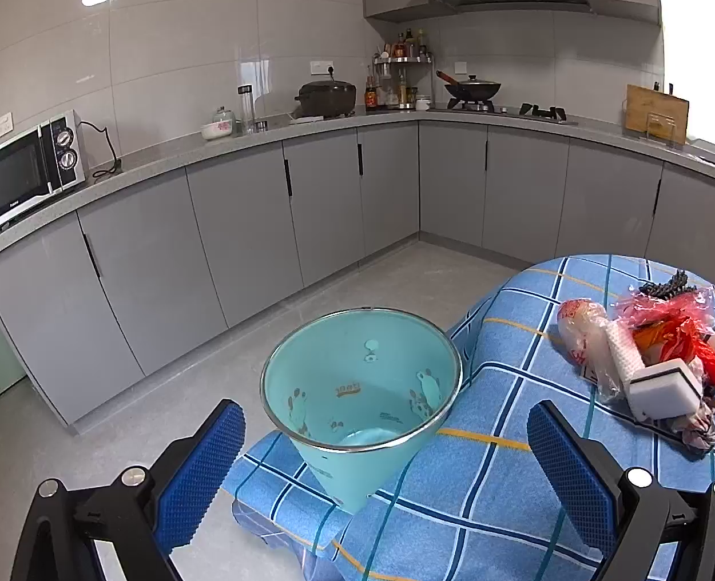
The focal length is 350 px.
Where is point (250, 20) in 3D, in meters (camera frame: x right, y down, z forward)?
(-0.588, -1.415, 1.388)

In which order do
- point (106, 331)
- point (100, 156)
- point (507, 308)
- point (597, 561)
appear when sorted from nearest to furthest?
1. point (597, 561)
2. point (507, 308)
3. point (106, 331)
4. point (100, 156)

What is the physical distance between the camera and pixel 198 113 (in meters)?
1.437

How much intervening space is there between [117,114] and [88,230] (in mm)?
727

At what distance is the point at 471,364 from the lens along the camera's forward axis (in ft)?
1.207

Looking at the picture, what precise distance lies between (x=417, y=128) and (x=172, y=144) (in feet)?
4.097

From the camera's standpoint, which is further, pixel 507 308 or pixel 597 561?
pixel 507 308

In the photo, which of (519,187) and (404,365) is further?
(519,187)

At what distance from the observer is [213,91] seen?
1443mm

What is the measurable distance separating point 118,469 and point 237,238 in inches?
36.70

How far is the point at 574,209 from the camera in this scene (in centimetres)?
132.2

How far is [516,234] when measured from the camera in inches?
63.38

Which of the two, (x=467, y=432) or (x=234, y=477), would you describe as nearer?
(x=467, y=432)

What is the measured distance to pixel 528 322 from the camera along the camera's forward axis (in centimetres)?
38.3

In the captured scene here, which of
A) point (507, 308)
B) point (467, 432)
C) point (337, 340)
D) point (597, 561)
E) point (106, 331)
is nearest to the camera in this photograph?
point (597, 561)

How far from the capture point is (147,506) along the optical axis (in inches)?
2.30

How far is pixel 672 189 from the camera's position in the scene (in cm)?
93.6

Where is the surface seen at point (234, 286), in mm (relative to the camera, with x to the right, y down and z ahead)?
(-474, -19, 1308)

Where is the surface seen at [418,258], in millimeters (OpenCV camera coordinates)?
(331, -175, 1907)

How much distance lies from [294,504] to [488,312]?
0.390 meters

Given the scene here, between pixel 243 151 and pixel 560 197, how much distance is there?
1322 millimetres

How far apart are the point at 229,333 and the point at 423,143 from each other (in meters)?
1.356

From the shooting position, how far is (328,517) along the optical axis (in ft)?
1.393
